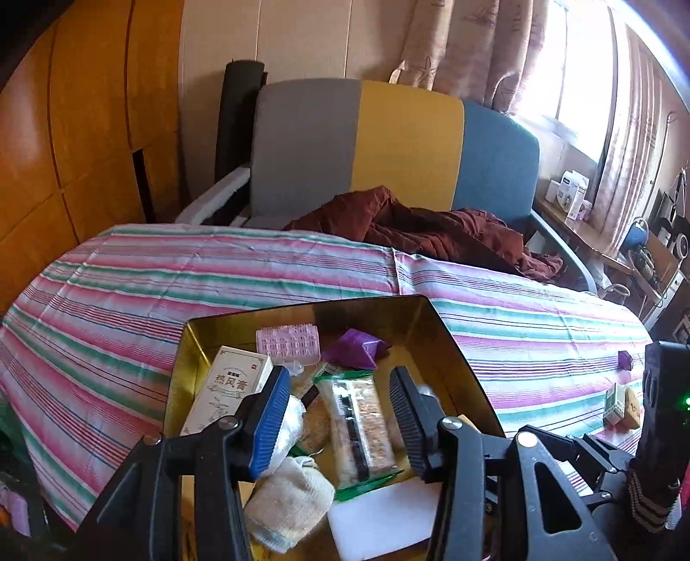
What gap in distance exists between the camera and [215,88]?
844 millimetres

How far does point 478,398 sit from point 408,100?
3.094ft

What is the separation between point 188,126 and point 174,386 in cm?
136.6

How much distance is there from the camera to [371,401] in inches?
8.66

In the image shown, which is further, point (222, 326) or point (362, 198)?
point (362, 198)

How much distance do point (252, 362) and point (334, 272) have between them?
221 mm

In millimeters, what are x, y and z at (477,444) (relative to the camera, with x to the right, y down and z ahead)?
(41, 42, 62)

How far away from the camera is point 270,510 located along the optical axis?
133 millimetres

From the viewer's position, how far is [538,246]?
115.1 centimetres

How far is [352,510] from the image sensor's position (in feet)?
0.51

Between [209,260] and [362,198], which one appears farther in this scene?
[362,198]

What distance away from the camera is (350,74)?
0.82m

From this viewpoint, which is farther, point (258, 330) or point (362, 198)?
point (362, 198)

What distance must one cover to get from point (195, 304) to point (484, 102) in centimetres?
122.1

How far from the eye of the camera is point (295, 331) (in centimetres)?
27.4

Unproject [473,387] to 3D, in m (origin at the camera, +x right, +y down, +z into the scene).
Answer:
(0.128, 0.082, 0.221)

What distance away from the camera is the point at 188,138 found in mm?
1006

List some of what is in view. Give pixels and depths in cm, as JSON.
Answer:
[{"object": "maroon quilted jacket", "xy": [431, 235], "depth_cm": 54.3}, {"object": "knitted beige pouch", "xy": [289, 502], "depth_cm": 13.8}, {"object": "ridged pink hair roller", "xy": [287, 344], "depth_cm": 26.5}, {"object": "crumpled purple wrapper", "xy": [355, 347], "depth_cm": 26.1}]
